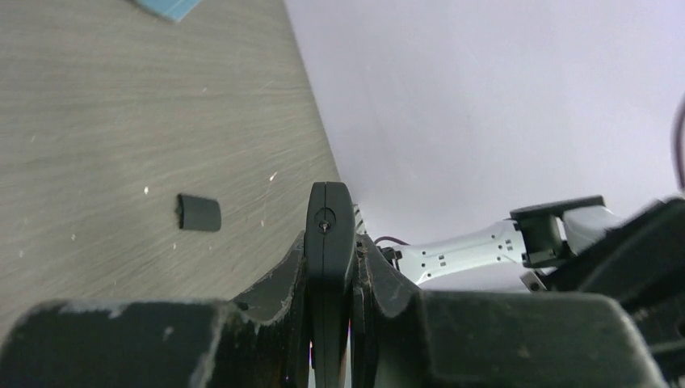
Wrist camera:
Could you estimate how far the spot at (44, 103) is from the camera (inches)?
10.6

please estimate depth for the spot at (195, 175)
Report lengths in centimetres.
40.2

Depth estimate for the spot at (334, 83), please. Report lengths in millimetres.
810

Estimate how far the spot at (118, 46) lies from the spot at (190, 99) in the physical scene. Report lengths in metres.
0.092

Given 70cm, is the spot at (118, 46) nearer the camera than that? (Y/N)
Y.

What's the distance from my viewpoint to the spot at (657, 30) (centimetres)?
62.3

